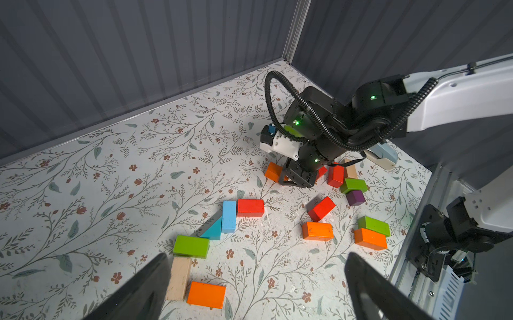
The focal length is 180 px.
[INFO] fingertip-to-blue block @ (228, 204) lateral offset: left 5.9cm
[INFO] the orange brick @ (367, 238) offset left or right of the fingertips: right 25.1cm
[INFO] forward distance from the gripper tips along the gripper's axis to the orange brick @ (367, 238): 22.3cm
